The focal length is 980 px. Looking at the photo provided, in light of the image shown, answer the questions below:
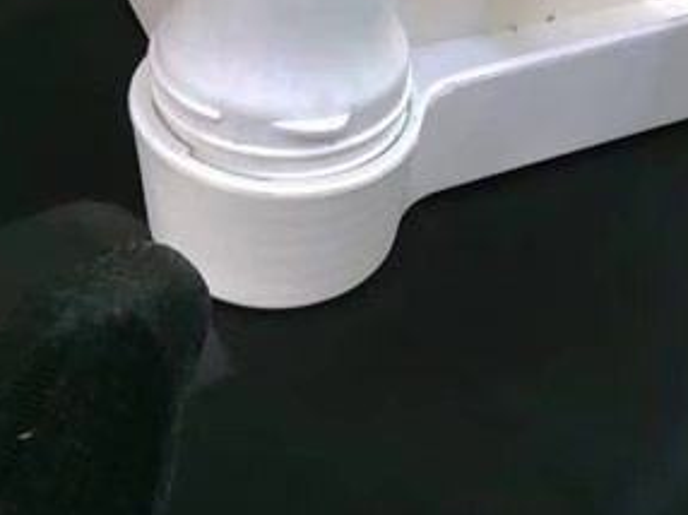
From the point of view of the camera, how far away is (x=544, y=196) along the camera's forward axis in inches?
9.03

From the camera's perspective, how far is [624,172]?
9.37 inches

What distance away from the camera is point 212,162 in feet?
0.586

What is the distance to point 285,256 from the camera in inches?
7.49

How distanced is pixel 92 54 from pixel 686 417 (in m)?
0.162

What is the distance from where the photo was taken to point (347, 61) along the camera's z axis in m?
0.171

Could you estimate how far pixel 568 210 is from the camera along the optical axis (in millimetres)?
227

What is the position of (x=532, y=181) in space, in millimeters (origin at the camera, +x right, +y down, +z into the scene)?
(45, -18, 233)

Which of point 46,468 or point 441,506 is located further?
point 441,506

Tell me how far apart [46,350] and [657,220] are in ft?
0.589

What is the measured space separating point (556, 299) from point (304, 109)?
0.074m

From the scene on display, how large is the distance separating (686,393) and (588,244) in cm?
4.1

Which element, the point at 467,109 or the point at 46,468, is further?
the point at 467,109

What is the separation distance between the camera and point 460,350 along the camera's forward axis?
20.0 cm

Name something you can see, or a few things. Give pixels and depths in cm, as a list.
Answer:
- socket [270,217]: 18.2 cm

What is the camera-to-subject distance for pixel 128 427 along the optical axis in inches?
3.28

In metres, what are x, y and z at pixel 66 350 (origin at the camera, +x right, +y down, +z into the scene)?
(-0.021, 0.007, 0.078)

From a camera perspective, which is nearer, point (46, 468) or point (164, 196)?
point (46, 468)
